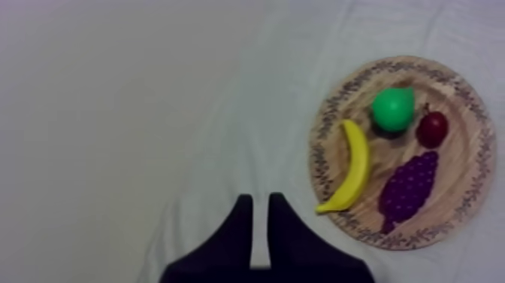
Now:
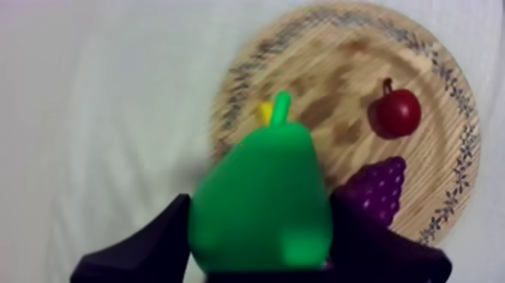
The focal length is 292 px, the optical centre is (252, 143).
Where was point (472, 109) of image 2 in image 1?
[486, 117]
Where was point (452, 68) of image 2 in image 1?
[469, 91]
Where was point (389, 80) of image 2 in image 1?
[427, 104]
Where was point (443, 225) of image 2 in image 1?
[473, 203]
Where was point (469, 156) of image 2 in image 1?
[488, 150]
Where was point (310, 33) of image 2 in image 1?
[374, 77]
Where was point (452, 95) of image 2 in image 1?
[470, 109]
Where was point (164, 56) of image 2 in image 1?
[282, 93]
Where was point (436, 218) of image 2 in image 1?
[466, 198]
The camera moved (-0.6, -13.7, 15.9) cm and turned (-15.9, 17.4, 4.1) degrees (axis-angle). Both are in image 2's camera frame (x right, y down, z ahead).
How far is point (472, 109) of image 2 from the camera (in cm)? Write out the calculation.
Match in image 1: (486, 117)
Lens distortion: too large to triangulate
Estimated depth ≈ 27.2 cm
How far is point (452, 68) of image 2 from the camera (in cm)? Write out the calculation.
Match in image 1: (469, 91)
Lens distortion: too large to triangulate
Estimated depth ≈ 27.5 cm
